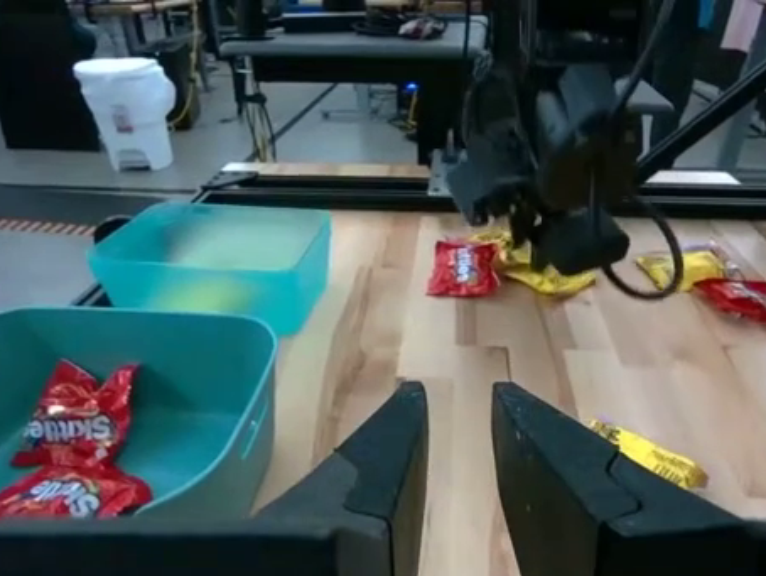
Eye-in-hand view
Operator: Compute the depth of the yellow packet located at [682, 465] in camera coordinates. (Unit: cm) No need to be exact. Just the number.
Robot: 31
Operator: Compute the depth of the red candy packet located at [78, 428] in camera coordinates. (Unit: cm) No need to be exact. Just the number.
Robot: 34
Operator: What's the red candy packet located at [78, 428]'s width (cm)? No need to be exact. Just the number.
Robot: 6
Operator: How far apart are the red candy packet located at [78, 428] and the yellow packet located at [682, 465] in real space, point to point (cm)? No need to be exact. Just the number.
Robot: 36
